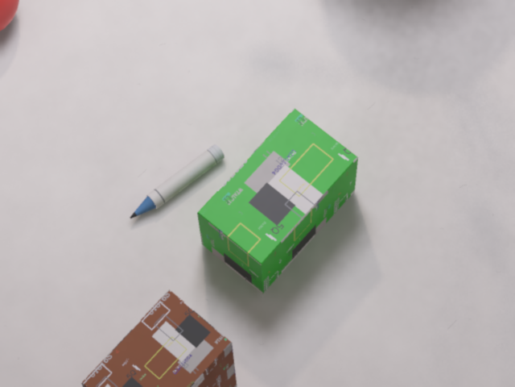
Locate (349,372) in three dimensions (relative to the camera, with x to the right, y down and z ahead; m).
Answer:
(0.077, 0.149, 1.360)

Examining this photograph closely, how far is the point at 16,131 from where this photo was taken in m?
1.446

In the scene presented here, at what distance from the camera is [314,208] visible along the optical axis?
52.66 inches

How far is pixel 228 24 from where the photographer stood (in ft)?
4.858

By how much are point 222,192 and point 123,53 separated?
0.205 meters

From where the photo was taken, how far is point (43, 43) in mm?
1477

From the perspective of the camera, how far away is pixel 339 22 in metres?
1.479

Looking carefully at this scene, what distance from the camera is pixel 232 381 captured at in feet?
4.277

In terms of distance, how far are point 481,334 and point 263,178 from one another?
0.226m

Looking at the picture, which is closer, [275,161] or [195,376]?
[195,376]

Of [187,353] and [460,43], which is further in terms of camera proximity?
[460,43]

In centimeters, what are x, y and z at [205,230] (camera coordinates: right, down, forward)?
(-4.3, 3.1, 135.8)

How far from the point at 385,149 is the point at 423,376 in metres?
0.206

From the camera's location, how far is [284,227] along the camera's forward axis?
1325 mm

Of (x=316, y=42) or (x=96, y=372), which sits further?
(x=316, y=42)

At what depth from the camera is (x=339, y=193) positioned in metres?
1.374

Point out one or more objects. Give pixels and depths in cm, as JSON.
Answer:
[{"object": "box", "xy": [278, 200], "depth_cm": 133.4}]

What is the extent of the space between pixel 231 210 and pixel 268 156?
57 mm
